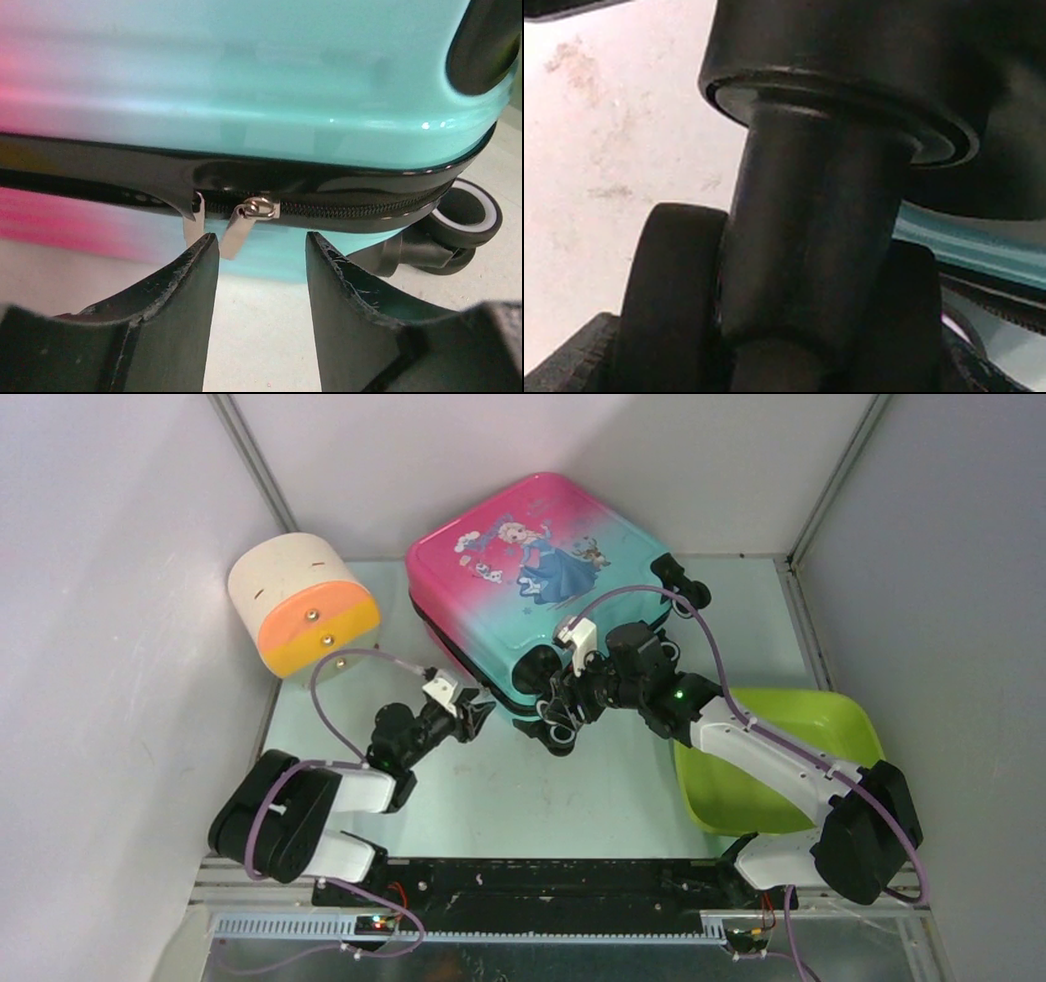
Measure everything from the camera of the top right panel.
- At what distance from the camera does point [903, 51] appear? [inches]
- Roughly 4 in.
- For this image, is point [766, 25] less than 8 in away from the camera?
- Yes.
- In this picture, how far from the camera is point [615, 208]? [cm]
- Roughly 35 cm.
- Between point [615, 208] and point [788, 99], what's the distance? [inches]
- Roughly 10 in.
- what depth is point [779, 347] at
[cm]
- Roughly 11 cm.
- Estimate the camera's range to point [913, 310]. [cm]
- Roughly 12 cm.
